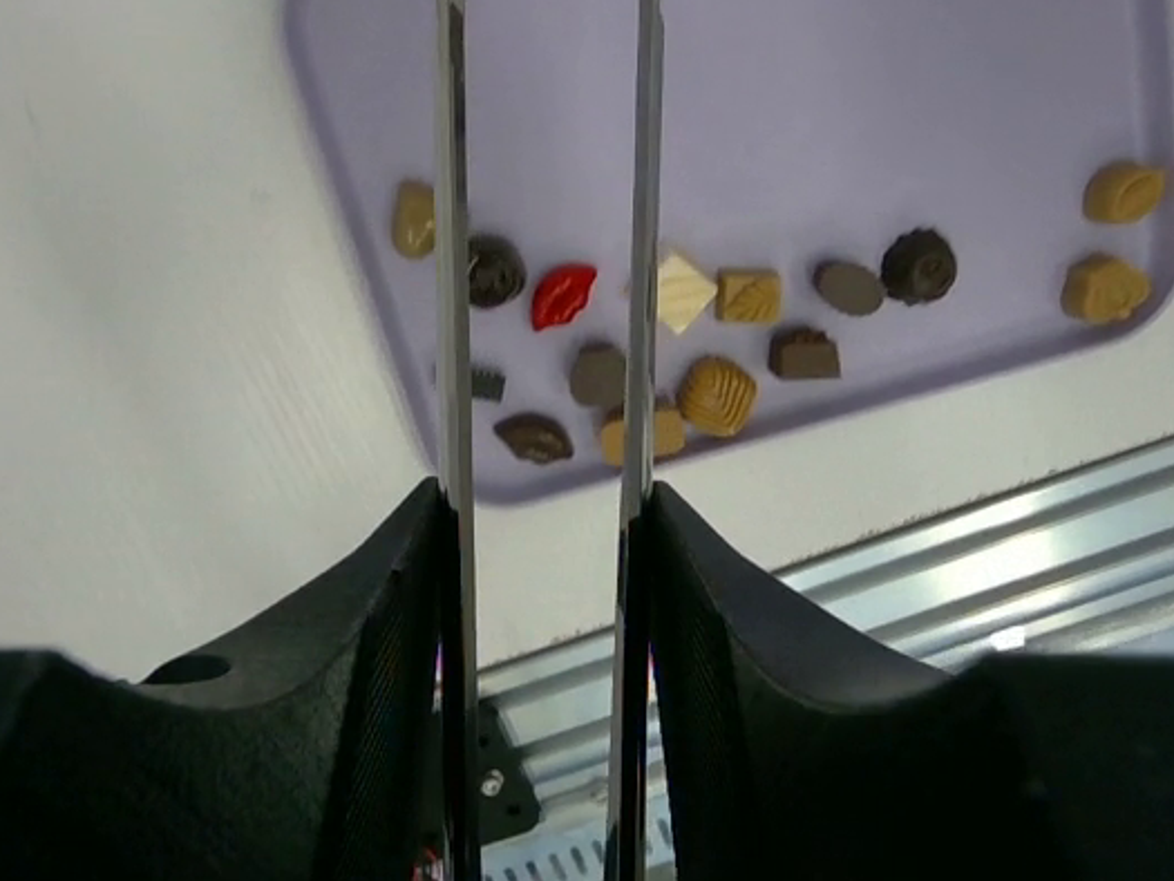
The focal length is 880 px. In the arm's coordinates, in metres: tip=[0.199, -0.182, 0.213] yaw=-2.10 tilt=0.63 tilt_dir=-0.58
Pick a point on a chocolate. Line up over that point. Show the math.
Chocolate: at (922, 269)
Spot straight below the gripper: (530, 323)
Offset right in the picture: about 0.146 m
Offset up in the picture: about 0.022 m
Picture right, in the arm's axes = (cos(yaw), sin(yaw)) = (cos(-2.10), sin(-2.10)) = (-0.505, -0.863)
Picture up, in the arm's axes = (-sin(yaw), cos(yaw)) = (0.863, -0.505)
Move = offset right * picture right + offset up * picture up = 0.146 * (-0.505, -0.863) + 0.022 * (0.863, -0.505) = (-0.055, -0.137) m
New position = tip + move = (0.199, -0.182) + (-0.055, -0.137) = (0.144, -0.319) m
Length of the move = sqrt((-0.055)^2 + (-0.137)^2) = 0.148 m
Already lined up (within 0.02 m)? 0.148 >= 0.02, so no
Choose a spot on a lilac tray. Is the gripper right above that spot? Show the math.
Lilac tray: at (915, 41)
Spot straight below the gripper: (530, 323)
Offset right in the picture: about 0.140 m
Offset up in the picture: about 0.103 m
Picture right, in the arm's axes = (cos(yaw), sin(yaw)) = (cos(-2.10), sin(-2.10)) = (-0.505, -0.863)
Picture up, in the arm's axes = (-sin(yaw), cos(yaw)) = (0.863, -0.505)
Move = offset right * picture right + offset up * picture up = 0.140 * (-0.505, -0.863) + 0.103 * (0.863, -0.505) = (0.018, -0.173) m
New position = tip + move = (0.199, -0.182) + (0.018, -0.173) = (0.217, -0.355) m
Length of the move = sqrt(0.018^2 + (-0.173)^2) = 0.174 m
Lined up (within 0.02 m)? 0.174 >= 0.02, so no
